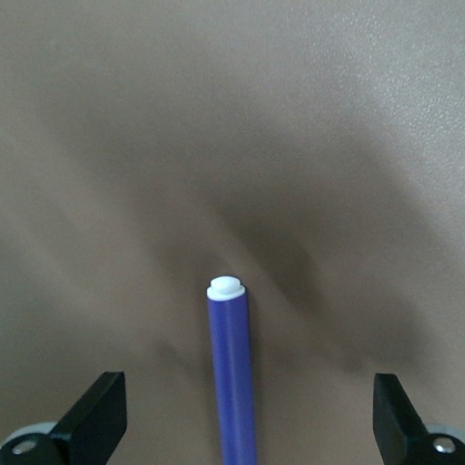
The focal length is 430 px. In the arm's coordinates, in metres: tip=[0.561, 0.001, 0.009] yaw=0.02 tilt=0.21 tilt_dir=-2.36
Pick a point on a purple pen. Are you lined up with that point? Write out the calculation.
Purple pen: pixel (230, 383)
Where the gripper would land: (258, 359)
Error right in the picture ≈ -0.011 m
Error up in the picture ≈ -0.010 m
Picture right, in the arm's axes = (cos(yaw), sin(yaw)) = (cos(0.02), sin(0.02)) = (1.000, 0.020)
Picture up, in the arm's axes = (-sin(yaw), cos(yaw)) = (-0.020, 1.000)
Move = error right × picture right + error up × picture up = -0.011 × (1.000, 0.020) + (-0.010) × (-0.020, 1.000) = (-0.011, -0.010) m
Goal = tip + move = (0.561, 0.001) + (-0.011, -0.010) = (0.550, -0.009) m
Length of the move = √((-0.011)² + (-0.010)²) = 0.015 m
Lined up (within 0.02 m)? 0.015 < 0.02, so yes
